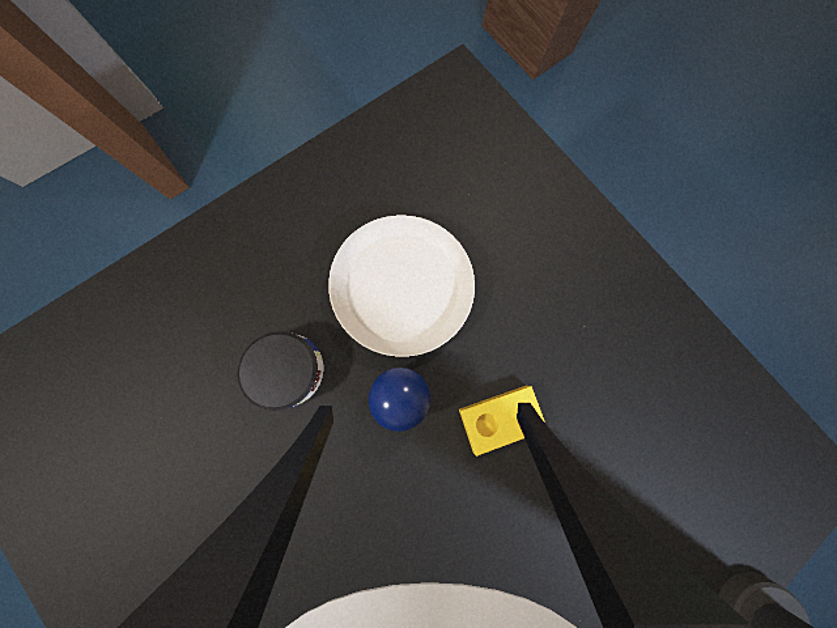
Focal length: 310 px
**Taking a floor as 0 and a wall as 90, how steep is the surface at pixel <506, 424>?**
0°

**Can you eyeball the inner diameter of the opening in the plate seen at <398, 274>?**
17.2 centimetres

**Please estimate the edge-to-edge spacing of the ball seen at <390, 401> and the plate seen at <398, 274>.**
1.4 centimetres

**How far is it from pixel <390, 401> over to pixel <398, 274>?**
16.0 centimetres

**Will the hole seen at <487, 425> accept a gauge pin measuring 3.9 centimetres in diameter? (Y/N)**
N

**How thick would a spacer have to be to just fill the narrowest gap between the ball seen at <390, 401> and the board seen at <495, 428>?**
4.1 centimetres

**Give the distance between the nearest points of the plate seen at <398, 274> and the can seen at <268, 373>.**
4.0 centimetres

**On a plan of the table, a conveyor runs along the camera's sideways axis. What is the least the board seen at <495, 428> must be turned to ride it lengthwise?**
18°

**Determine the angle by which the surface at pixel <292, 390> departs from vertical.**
90°

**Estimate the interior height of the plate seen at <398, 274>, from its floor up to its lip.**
1.8 centimetres

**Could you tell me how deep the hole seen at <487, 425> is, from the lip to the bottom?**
1.1 centimetres

